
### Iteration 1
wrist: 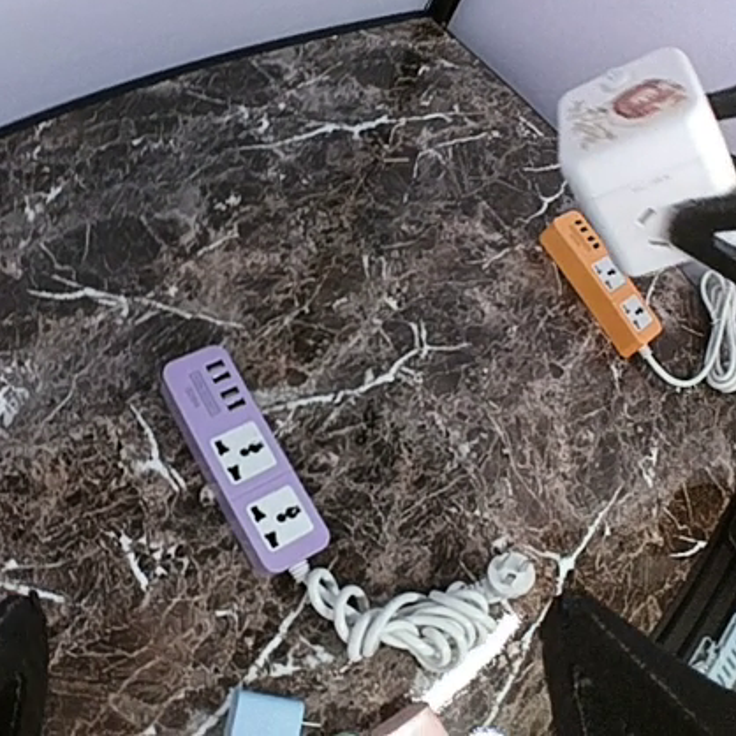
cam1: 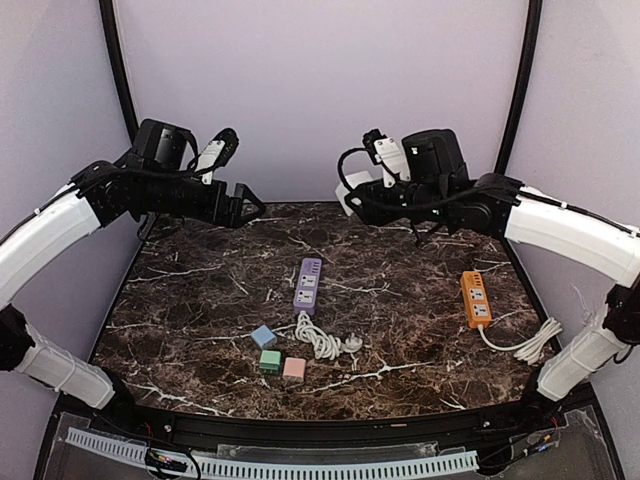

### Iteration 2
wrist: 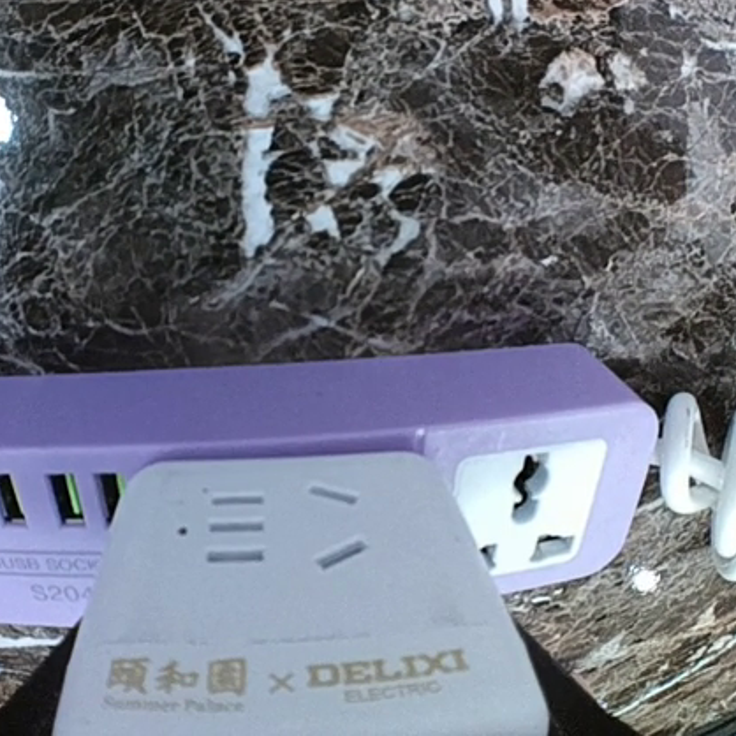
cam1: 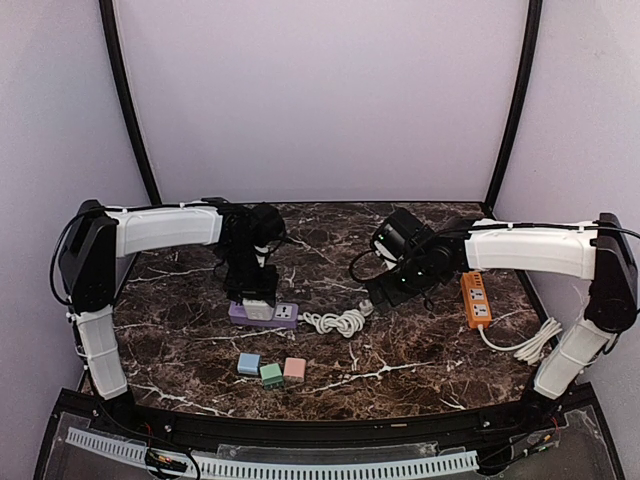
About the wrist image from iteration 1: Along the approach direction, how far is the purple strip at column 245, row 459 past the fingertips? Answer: 25.3cm
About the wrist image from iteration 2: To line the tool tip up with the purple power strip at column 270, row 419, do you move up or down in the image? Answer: up
